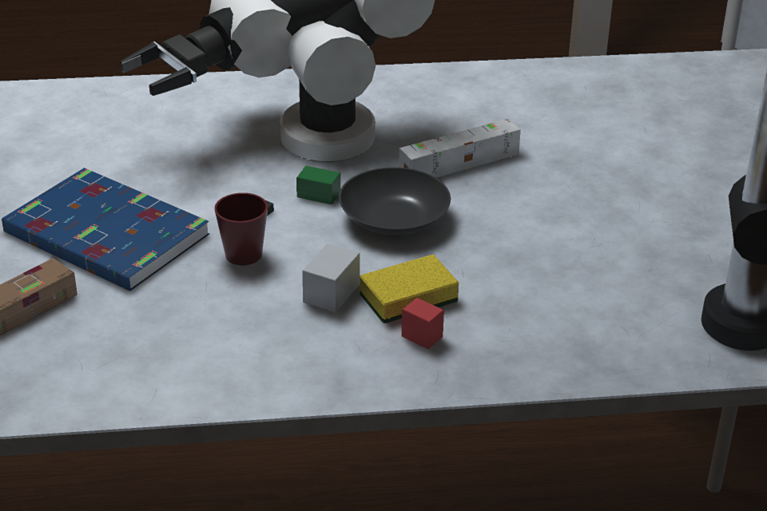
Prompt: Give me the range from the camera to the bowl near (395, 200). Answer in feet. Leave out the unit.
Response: 6.7

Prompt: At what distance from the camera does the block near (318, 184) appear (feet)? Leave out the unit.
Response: 6.6

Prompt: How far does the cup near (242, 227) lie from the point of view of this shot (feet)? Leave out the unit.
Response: 6.1

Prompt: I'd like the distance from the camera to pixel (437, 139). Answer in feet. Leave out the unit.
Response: 6.9

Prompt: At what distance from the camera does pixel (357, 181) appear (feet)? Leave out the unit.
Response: 6.7

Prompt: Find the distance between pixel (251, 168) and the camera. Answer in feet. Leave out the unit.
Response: 6.9

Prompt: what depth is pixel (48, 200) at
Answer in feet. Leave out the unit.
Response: 6.6

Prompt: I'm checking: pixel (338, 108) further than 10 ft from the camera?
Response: no

